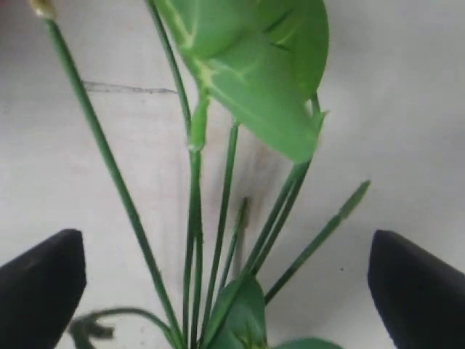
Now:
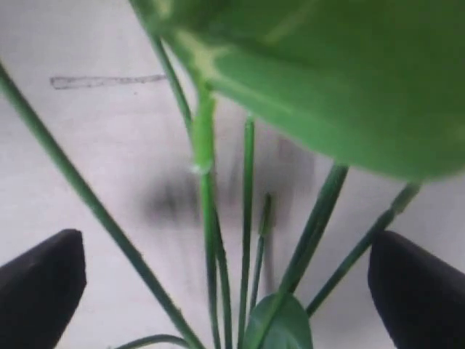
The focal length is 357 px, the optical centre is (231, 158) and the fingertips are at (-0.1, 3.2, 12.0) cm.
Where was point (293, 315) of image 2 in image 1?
[254, 292]
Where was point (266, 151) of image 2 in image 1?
[246, 163]
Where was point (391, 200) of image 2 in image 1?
[340, 206]
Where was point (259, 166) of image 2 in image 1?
[239, 174]
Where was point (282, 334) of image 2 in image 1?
[243, 309]
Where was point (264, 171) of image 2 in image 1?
[242, 180]
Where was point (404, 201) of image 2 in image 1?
[349, 207]
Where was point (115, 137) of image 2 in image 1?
[122, 134]
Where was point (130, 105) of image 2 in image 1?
[137, 110]
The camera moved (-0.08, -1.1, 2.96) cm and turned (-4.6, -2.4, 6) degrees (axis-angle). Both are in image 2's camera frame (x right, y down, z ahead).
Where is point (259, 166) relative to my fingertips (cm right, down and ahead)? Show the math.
In image 1: (239, 174)
Lens distortion: small
Corrected for the turn = (239, 174) rotated by (4.6, 2.4, -6) degrees = (254, 144)
Shift in y = 144 - 166 = -22 px
Pixels from centre = 144 - 158 = -14 px
Depth = (focal length * move down - pixels from centre * move ahead) / shift = (357 * (-1.1) - (-14) * 2.96) / (-22) = (-392.7 - (-41.44)) / (-22) = -351.26 / (-22) = 16.0 cm
Right of the camera = (x - centre x) * depth / focal length = (259 - 231) * 16.0 / 357 = 1.3 cm
Down from the camera = (y - centre y) * depth / focal length = (166 - 158) * 16.0 / 357 = 0.4 cm
From the fingertips = (right, down, depth) - fingertips = (1.3, 0.4, 16.0) - (-0.1, 3.2, 12.0) = (1.4, -2.8, 4.0) cm
Is that point where the fingertips would close? no
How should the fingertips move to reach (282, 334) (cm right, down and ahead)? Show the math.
In image 1: (243, 309)
Lens distortion: small
Corrected for the turn = (243, 309) rotated by (4.6, 2.4, -6) degrees = (271, 274)
Shift in y = 274 - 334 = -60 px
Pixels from centre = 274 - 158 = 116 px
Depth = (focal length * move down - pixels from centre * move ahead) / shift = (357 * (-1.1) - 116 * 2.96) / (-60) = (-392.7 - 343.36) / (-60) = -736.06 / (-60) = 12.3 cm
Right of the camera = (x - centre x) * depth / focal length = (282 - 231) * 12.3 / 357 = 1.8 cm
Down from the camera = (y - centre y) * depth / focal length = (334 - 158) * 12.3 / 357 = 6.1 cm
From the fingertips = (right, down, depth) - fingertips = (1.8, 6.1, 12.3) - (-0.1, 3.2, 12.0) = (1.9, 2.9, 0.3) cm
Is that point where the fingertips would close? no
